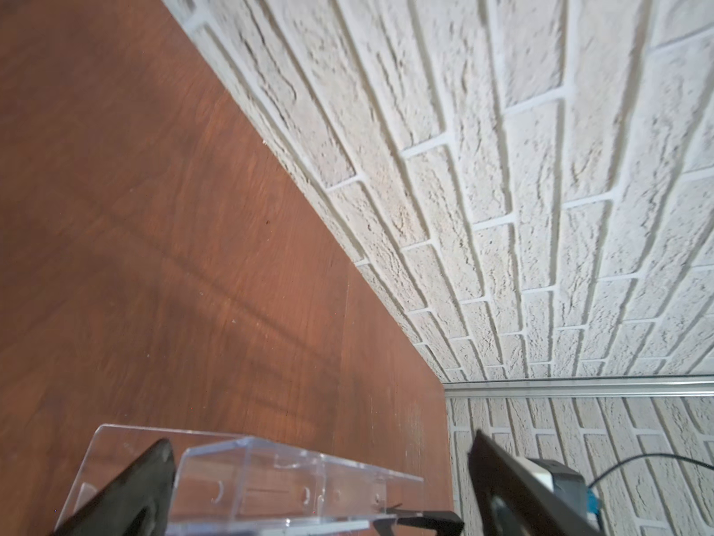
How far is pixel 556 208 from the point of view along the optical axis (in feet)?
1.227

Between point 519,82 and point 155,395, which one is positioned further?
point 519,82

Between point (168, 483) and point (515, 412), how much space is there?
908 mm

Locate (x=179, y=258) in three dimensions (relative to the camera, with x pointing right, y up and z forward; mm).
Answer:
(-120, 6, 189)

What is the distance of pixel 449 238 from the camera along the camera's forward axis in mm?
420

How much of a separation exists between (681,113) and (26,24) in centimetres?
45.9

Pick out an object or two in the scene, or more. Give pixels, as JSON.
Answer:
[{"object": "clear acrylic rack", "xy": [273, 483]}]

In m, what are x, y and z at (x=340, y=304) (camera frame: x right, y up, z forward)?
(-0.025, -0.045, 0.385)

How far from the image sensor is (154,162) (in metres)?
0.187

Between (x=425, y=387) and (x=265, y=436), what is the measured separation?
1.660ft

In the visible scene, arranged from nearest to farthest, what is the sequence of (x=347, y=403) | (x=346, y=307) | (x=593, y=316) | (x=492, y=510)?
1. (x=492, y=510)
2. (x=347, y=403)
3. (x=346, y=307)
4. (x=593, y=316)

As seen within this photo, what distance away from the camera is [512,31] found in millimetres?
239

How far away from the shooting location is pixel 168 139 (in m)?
0.200

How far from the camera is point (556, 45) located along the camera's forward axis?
246 mm

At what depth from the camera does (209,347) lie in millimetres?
196

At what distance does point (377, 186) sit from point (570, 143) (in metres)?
0.183

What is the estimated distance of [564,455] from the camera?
731 mm

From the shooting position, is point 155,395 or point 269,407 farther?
point 269,407
